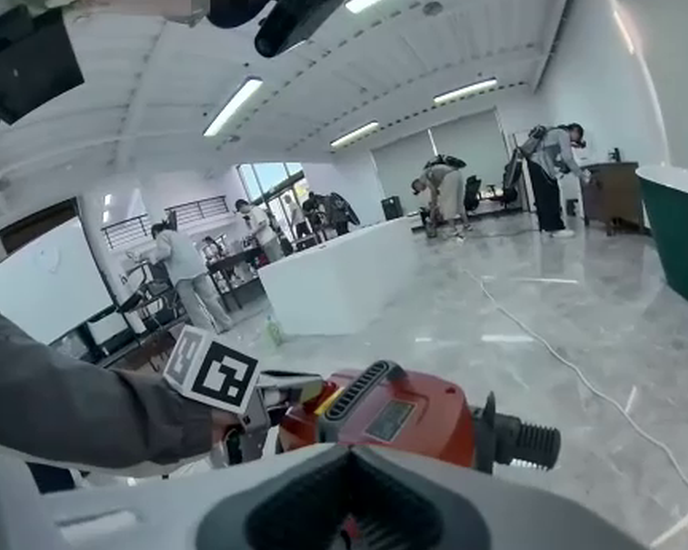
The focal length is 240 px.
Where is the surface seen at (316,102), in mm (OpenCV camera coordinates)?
(-492, -3005, 3858)

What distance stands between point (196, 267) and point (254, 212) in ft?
5.55

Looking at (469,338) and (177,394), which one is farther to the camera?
(469,338)

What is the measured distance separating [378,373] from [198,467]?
1031mm

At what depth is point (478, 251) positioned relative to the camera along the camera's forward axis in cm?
253.3

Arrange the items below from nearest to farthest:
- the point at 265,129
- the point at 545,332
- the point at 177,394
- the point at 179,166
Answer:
the point at 177,394
the point at 545,332
the point at 179,166
the point at 265,129

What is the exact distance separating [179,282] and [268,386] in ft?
8.94

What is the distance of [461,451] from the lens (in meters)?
0.18

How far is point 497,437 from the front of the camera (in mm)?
201

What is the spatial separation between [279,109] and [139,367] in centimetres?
446.9

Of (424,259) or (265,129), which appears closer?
(424,259)

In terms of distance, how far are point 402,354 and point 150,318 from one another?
3.74 metres

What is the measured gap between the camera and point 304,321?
170.8cm

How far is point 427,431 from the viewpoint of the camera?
0.20 meters

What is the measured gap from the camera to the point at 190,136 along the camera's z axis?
326.8cm

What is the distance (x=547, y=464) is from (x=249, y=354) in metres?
0.34

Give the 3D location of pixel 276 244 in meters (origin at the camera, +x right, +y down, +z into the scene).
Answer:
(-1.130, -0.524, 4.002)

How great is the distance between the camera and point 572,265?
1397 mm

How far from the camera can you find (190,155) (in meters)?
3.69

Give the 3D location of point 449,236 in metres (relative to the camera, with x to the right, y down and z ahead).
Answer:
(1.832, -0.711, 4.014)

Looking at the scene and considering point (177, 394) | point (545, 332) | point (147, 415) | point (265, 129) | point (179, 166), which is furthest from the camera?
point (265, 129)

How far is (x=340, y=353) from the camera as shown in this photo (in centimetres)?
131.1

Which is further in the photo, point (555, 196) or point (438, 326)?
point (555, 196)
